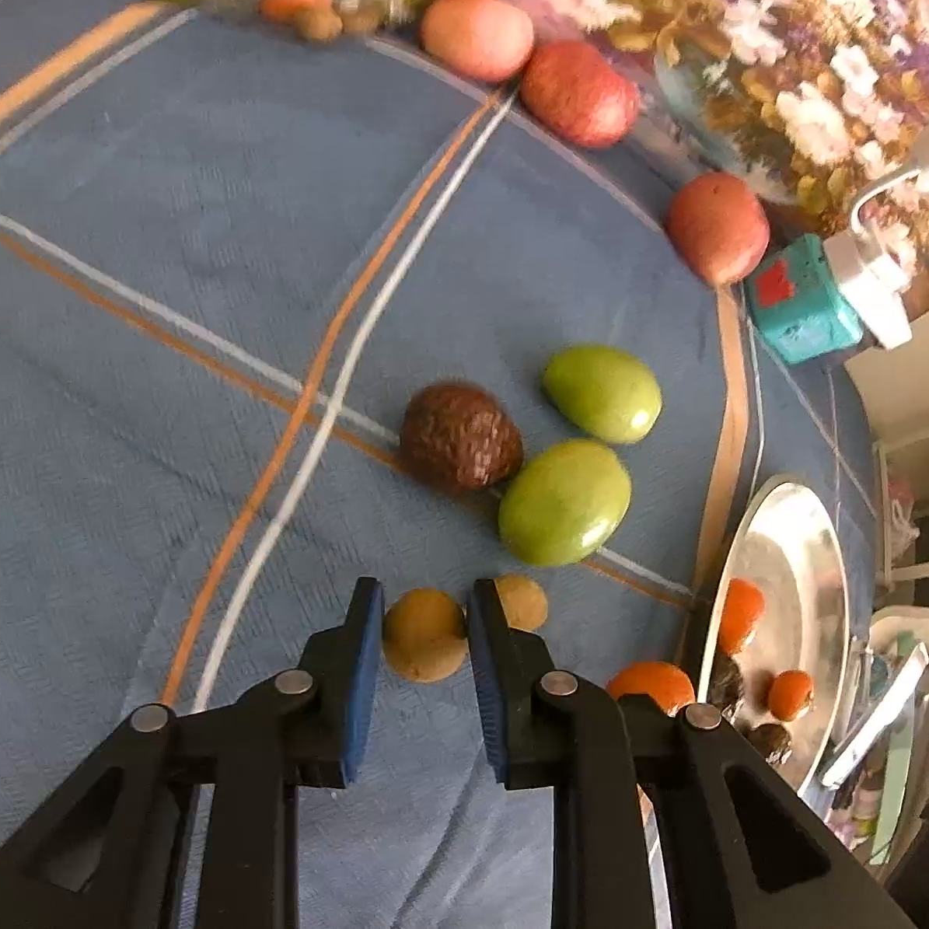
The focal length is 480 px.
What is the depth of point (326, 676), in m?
0.085
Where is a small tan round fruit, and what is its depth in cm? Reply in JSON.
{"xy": [424, 633], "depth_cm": 12.0}
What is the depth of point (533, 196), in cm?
21.2
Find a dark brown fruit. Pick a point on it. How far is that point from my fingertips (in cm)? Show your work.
Where the fingertips would meet: pixel (417, 588), depth ≈ 13.1 cm
Dark brown fruit: pixel (459, 437), depth ≈ 14.3 cm
Ahead = object depth - fingertip depth = 14.3 - 13.1 = 1.2 cm
Right of the fingertips ≈ 1.3 cm
Down from the fingertips ≈ -4.3 cm
Distance = √(ahead² + right² + down²) = √(1.2² + 1.3² + (-4.3)²) = 4.6 cm
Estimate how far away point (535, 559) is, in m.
0.153
